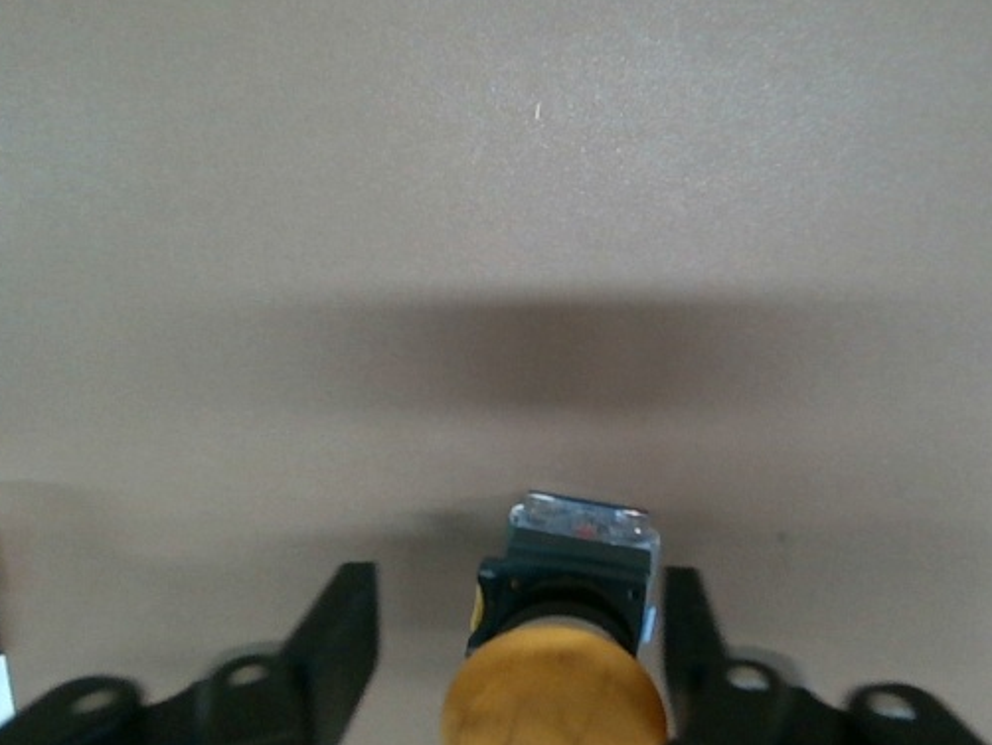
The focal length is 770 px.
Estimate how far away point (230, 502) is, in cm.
20.7
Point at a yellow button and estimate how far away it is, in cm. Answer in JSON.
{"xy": [552, 710], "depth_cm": 12.6}
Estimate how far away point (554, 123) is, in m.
0.19
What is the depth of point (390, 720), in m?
0.21
